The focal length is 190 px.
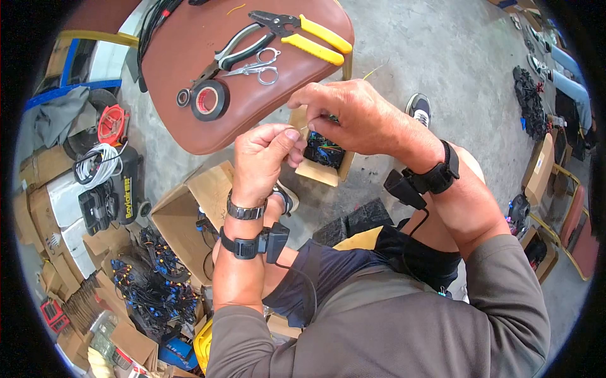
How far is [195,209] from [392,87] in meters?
0.987

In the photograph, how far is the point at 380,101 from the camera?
0.588ft

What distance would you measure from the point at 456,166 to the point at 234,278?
35.8cm

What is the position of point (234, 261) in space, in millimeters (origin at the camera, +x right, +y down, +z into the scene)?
(-116, 110, 278)

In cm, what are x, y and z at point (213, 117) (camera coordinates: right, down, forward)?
(-14.4, -11.5, 25.6)

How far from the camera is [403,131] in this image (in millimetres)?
185

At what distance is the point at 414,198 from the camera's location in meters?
0.242

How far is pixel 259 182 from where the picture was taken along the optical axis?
0.240 metres

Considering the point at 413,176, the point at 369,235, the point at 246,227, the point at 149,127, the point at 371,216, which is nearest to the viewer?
the point at 413,176

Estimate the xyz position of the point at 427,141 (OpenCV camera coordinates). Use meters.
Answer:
(0.138, -0.059, 0.187)

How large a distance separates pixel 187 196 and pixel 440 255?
3.246ft

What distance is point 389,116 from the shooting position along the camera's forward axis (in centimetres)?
18.1

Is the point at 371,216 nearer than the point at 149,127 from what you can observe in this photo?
Yes

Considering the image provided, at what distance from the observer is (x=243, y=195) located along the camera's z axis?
243mm

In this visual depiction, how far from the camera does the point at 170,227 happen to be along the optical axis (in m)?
0.691

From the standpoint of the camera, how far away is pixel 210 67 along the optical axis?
228mm

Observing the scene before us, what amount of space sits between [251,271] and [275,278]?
10.4 centimetres

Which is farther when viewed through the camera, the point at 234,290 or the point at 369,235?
the point at 369,235

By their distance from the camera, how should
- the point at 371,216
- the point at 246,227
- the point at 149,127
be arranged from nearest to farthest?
the point at 246,227, the point at 371,216, the point at 149,127

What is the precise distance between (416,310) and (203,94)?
0.440 metres

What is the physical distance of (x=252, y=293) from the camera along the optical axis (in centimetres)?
29.4

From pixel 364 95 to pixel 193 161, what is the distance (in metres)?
0.876
